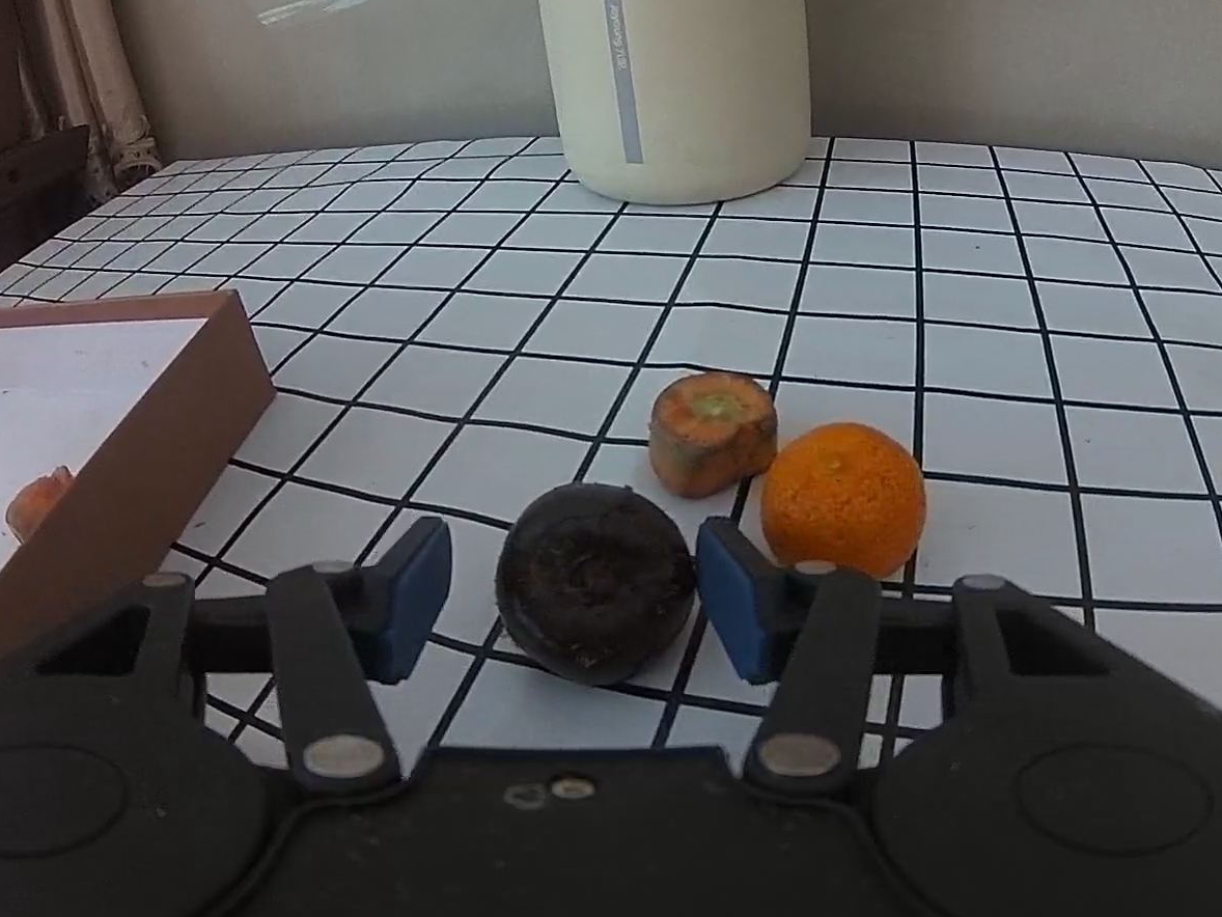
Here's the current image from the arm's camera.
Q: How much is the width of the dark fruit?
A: 4.3 centimetres or so.
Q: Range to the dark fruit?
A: 15.6 centimetres.
